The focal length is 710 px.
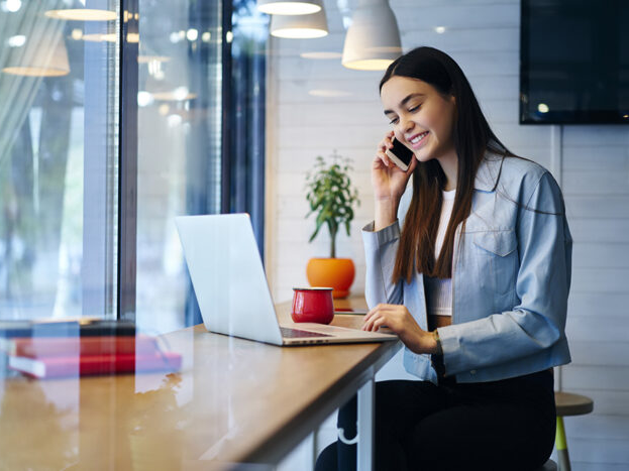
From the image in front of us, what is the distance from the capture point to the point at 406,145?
1.61 meters

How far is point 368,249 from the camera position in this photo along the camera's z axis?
158 centimetres

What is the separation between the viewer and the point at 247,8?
2.71 meters

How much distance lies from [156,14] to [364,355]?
46.4 inches

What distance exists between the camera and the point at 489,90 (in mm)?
2661

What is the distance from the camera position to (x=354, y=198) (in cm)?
262

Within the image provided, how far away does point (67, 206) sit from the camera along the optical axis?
129 centimetres

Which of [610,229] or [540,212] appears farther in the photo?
[610,229]

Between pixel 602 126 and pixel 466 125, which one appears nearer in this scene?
pixel 466 125

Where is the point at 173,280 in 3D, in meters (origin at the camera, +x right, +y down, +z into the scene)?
(-0.38, 0.12, 1.93)

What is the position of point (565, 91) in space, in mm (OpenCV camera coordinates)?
(906, -520, 2553)

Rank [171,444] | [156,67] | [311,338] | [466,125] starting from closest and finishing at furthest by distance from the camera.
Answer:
[171,444] < [311,338] < [466,125] < [156,67]

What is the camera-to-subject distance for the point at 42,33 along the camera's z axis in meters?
1.13

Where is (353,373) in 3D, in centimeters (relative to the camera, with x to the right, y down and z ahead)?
(5, 19, 98)

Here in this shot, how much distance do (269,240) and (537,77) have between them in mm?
1176

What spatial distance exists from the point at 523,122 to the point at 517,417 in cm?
156

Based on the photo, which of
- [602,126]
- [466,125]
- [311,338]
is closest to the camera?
[311,338]

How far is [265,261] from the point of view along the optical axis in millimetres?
2785

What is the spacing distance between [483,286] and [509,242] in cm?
10

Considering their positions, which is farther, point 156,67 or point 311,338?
point 156,67

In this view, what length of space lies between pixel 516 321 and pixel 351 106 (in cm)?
161

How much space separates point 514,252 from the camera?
4.55ft

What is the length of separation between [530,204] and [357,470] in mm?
598
